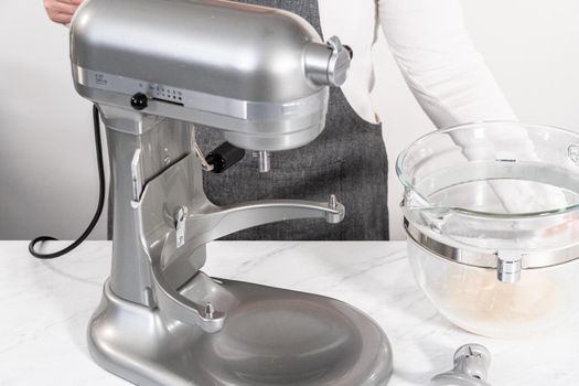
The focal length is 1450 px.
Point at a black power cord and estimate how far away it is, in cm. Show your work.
Position in the image: (98, 206)
Edge pixels: (52, 258), (97, 108)
Size in the image = √((97 − 52)² + (258 − 108)²) = 157 px
Actual size ≈ 19.7 cm
Depth = focal length × actual size ÷ size in the image = 1450 × 19.7 ÷ 157 = 181.9 cm
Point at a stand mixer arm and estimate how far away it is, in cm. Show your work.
Position in the image: (214, 231)
Edge pixels: (157, 297), (333, 195)
Size in the image = √((333 − 157)² + (297 − 195)²) = 203 px
Actual size ≈ 23.9 cm
Depth = focal length × actual size ÷ size in the image = 1450 × 23.9 ÷ 203 = 170.7 cm
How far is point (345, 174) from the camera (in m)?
2.27
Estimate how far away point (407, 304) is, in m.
1.79
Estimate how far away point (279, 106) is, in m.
1.49
